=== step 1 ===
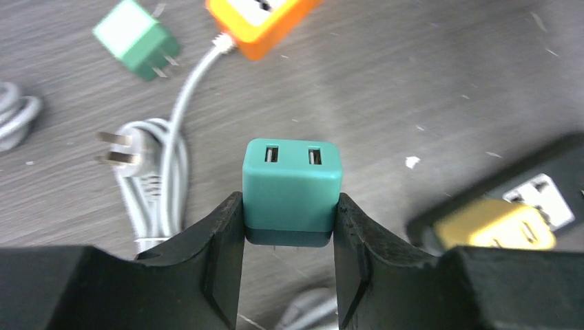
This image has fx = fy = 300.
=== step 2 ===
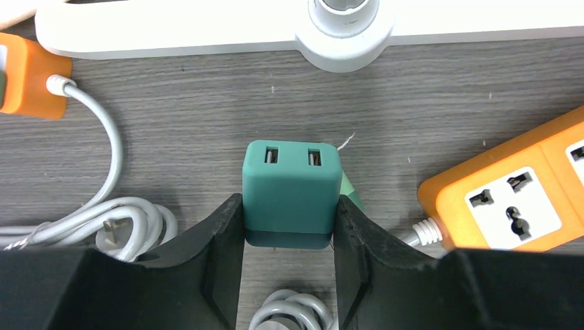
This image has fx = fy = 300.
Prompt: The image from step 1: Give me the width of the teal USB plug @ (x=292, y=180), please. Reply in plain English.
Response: Around 0.039 meters across.

